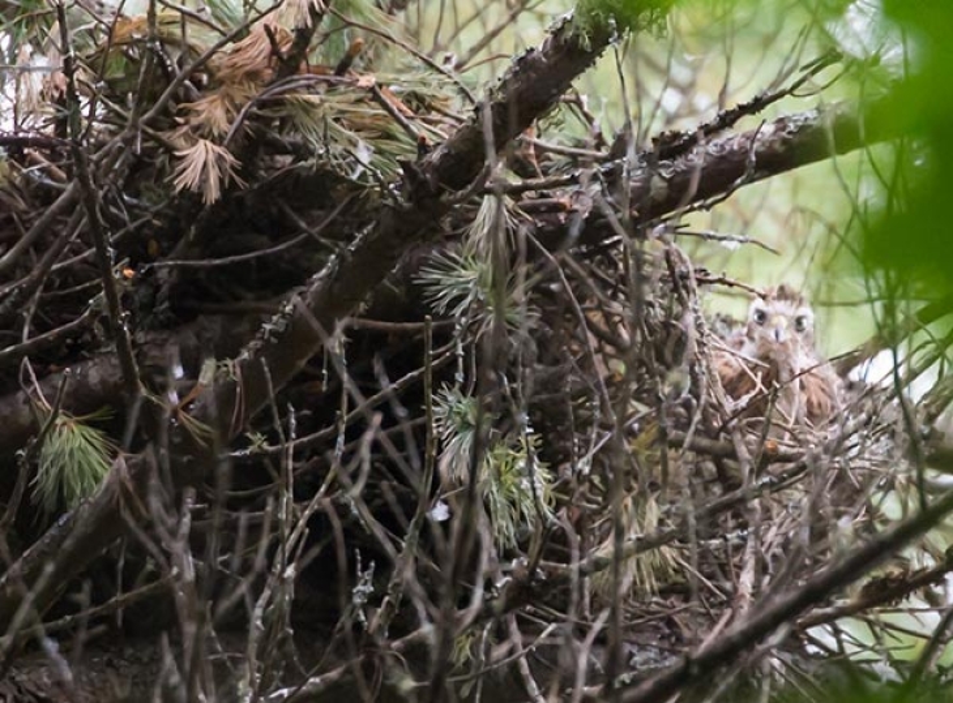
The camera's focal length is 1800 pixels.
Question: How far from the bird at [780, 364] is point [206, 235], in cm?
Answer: 49 centimeters.

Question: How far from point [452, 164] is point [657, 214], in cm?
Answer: 16 centimeters.

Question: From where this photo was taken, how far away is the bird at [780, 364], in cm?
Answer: 145 centimeters.

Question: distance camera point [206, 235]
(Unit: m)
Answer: 1.25 meters.

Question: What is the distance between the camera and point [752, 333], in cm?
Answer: 154 centimeters.

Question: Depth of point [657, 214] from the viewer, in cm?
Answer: 118 centimeters.

